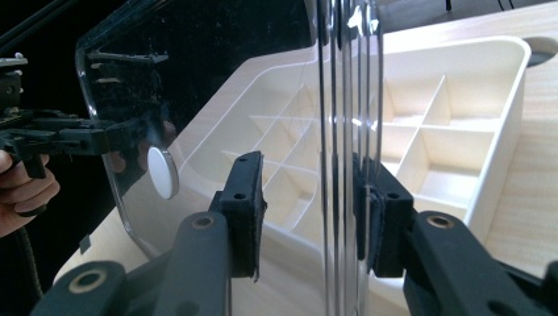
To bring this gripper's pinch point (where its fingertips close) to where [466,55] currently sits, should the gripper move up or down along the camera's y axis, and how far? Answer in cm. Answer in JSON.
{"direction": "up", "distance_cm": 8.8}

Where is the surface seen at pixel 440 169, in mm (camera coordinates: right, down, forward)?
(140, 10, 246)

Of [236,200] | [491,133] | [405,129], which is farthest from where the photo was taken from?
[405,129]

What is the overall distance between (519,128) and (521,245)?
0.093 m

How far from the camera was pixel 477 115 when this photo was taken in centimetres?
26.0

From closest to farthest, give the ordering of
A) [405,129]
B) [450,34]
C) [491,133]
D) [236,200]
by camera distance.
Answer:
[236,200] < [491,133] < [405,129] < [450,34]

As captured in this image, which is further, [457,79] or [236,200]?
[457,79]

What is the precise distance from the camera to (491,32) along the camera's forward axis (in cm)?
32.4

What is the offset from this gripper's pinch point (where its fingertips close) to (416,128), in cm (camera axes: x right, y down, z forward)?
(10.2, -3.0, 11.7)

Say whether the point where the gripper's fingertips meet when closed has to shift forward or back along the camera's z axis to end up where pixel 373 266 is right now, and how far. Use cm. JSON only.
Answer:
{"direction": "back", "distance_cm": 3.4}

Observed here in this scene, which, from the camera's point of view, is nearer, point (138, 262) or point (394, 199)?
point (394, 199)

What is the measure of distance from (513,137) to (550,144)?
3.3 cm

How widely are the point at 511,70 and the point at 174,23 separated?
0.248 metres

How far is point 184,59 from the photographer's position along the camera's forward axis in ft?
0.651

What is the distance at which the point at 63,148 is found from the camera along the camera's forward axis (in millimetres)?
263

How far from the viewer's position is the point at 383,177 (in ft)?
0.274

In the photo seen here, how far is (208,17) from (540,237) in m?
0.253

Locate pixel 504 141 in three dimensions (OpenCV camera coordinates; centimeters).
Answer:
(14.6, -1.0, 18.3)

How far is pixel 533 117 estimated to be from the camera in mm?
237

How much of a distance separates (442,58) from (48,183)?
399mm

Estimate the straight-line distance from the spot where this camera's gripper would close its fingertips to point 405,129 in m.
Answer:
0.161

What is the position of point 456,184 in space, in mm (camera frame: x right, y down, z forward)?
(145, 22, 232)

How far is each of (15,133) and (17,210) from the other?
0.092 meters

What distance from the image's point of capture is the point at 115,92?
268mm

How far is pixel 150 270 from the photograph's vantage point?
60 millimetres

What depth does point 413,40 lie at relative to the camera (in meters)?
0.392

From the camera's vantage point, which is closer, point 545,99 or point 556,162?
point 556,162
